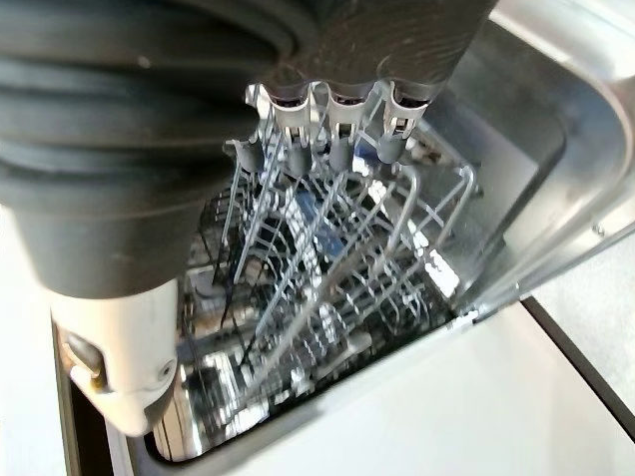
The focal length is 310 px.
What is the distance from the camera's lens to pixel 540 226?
216 millimetres

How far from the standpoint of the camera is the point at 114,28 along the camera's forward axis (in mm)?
40

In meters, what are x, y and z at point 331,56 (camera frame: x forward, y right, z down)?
(0.070, 0.003, -0.039)

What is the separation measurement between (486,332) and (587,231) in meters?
0.330

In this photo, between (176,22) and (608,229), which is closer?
(176,22)

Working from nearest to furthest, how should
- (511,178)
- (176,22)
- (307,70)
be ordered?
1. (176,22)
2. (307,70)
3. (511,178)

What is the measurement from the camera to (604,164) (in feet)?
0.524

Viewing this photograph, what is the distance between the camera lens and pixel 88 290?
0.199ft

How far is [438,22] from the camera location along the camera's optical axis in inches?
2.72

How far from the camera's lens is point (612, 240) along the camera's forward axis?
18.9 cm

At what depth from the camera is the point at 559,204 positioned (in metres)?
0.195

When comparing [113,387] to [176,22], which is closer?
[176,22]

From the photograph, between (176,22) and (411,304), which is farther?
(411,304)

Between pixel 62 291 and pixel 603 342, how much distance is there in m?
0.733

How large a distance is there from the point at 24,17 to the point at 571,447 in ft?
1.979

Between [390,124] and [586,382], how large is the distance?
1.980 ft

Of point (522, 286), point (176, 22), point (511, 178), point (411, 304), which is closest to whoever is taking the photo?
point (176, 22)

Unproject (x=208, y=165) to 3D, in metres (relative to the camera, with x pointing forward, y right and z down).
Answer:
(0.059, -0.020, -0.013)

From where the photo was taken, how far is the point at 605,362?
53.8 centimetres

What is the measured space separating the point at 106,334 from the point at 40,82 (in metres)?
0.053

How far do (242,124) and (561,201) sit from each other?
0.206m

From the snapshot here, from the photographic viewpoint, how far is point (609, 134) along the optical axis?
0.152 metres

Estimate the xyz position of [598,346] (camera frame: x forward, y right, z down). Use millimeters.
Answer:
(546, 473, 184)
